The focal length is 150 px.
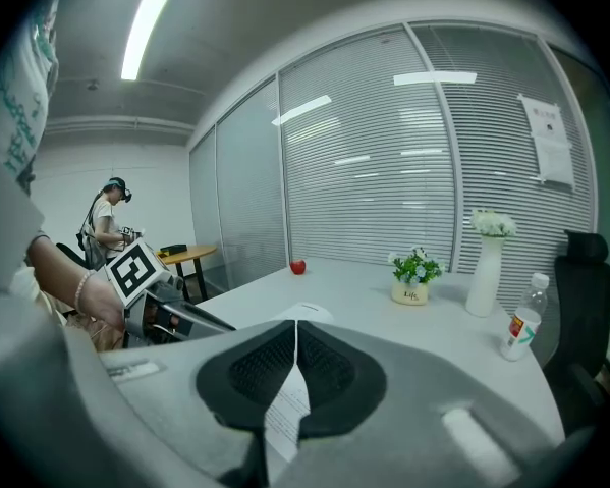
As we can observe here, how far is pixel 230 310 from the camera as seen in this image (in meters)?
0.479

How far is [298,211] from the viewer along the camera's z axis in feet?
3.771

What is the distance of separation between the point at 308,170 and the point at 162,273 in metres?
1.079

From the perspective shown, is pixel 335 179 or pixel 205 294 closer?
pixel 335 179

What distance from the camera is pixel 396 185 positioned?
76.2 cm

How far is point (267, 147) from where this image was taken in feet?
3.946

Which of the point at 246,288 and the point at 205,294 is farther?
the point at 205,294

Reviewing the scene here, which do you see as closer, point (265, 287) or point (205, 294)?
point (265, 287)

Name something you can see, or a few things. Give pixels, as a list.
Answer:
- page (281,417)

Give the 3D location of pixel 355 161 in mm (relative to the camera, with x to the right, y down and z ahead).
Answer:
(314, -502, 854)

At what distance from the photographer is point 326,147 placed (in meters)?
0.934

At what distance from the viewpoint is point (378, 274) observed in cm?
73.4

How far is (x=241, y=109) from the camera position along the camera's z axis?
130.6cm

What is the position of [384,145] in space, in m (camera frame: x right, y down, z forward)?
(0.459, -0.564, 0.744)

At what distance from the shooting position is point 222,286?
84.34 inches

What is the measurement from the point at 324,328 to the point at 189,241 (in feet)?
10.575

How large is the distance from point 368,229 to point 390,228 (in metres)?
0.131

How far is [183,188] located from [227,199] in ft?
5.211
